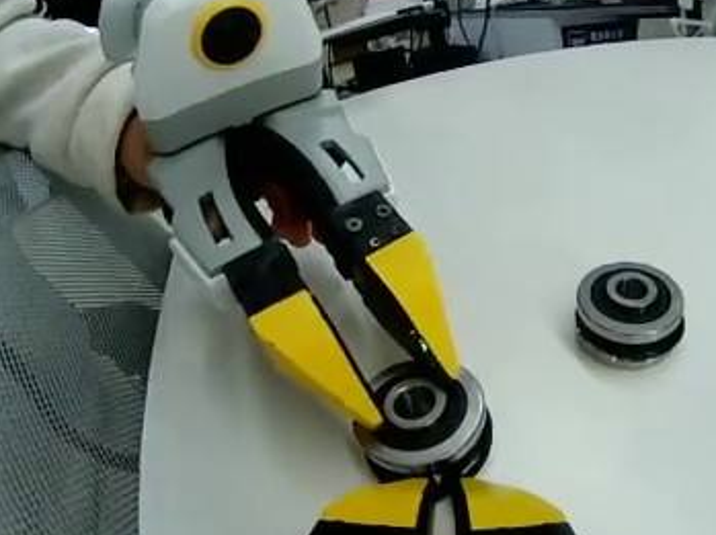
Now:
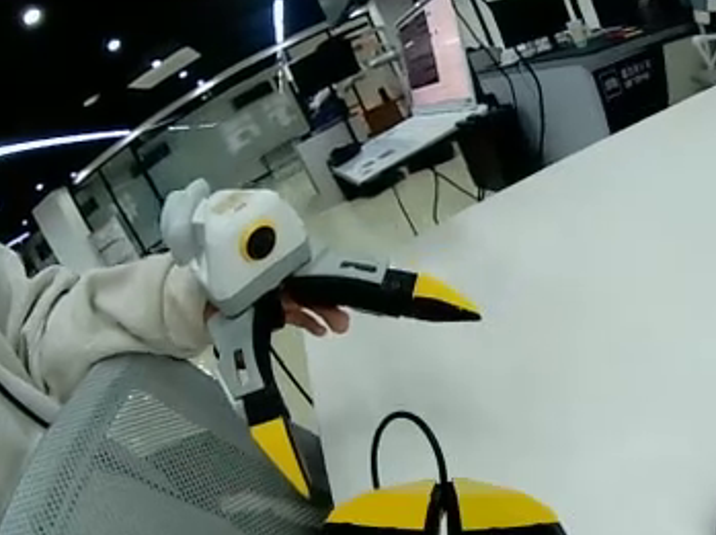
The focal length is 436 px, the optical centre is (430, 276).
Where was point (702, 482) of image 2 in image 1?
[564, 274]
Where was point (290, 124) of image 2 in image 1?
hidden
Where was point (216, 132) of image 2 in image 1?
hidden
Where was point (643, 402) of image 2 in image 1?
[508, 204]
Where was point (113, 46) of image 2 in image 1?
out of view
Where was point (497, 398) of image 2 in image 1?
hidden
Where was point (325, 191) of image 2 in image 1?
hidden
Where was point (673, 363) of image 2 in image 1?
[552, 181]
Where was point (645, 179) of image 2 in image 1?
[571, 76]
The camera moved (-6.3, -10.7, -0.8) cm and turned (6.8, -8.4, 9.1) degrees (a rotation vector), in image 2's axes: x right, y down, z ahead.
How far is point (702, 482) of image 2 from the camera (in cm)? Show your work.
Match in image 1: (564, 274)
Lens distortion: too large to triangulate
Depth by eye ≈ 19.1 cm
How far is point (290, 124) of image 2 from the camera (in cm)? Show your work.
Match in image 1: hidden, so can't triangulate
Depth by eye ≈ 504.3 cm
